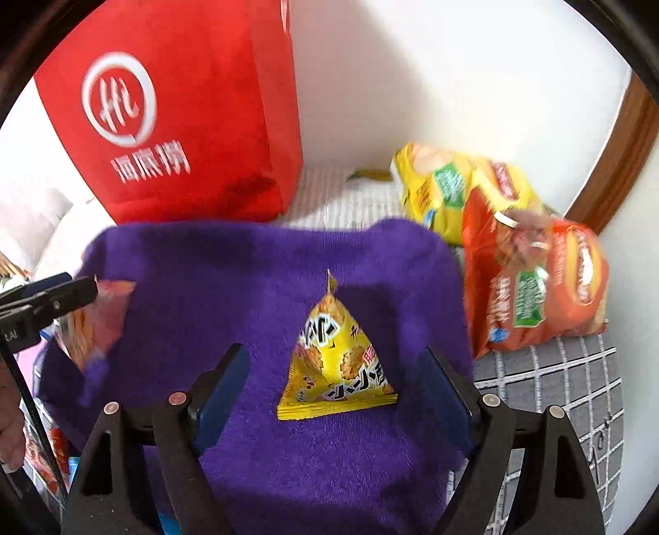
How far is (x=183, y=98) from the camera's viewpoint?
0.352ft

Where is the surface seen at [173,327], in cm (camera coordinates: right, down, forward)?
(-12.6, 3.7, 16.8)

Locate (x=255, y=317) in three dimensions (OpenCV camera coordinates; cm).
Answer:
(-5.6, 2.6, 17.4)

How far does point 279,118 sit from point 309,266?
117mm

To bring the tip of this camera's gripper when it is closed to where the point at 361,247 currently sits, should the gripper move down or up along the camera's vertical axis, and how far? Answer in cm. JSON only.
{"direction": "up", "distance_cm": 5.9}

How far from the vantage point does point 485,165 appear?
193mm

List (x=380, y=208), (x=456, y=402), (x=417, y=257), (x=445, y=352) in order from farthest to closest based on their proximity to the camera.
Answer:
1. (x=380, y=208)
2. (x=417, y=257)
3. (x=445, y=352)
4. (x=456, y=402)

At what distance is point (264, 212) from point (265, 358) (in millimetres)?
121

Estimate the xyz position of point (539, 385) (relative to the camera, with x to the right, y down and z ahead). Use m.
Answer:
(0.166, 0.085, 0.141)

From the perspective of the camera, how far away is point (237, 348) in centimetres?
9.4

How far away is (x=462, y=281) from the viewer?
15.3 cm

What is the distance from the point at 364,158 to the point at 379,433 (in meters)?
0.275

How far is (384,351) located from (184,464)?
5.27 inches

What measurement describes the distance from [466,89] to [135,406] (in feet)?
1.397

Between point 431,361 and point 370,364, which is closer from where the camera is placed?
point 431,361

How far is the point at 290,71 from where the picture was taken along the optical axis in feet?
0.538

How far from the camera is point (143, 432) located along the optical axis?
0.171ft

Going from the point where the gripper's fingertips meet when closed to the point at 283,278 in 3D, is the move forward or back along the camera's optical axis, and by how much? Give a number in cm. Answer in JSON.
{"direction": "forward", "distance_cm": 5.4}

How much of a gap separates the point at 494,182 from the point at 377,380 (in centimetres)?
19.7

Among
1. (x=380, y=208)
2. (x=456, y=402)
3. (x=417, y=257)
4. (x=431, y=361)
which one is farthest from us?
(x=380, y=208)

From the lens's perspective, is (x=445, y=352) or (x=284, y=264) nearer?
(x=445, y=352)

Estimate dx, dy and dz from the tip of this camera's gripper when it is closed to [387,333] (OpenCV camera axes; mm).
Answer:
(33, -2, 31)

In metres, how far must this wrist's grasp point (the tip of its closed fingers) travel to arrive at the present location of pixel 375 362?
0.022

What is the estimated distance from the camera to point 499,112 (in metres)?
0.198

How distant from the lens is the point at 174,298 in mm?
179

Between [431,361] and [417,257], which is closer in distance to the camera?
[431,361]

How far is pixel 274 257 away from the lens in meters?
0.180
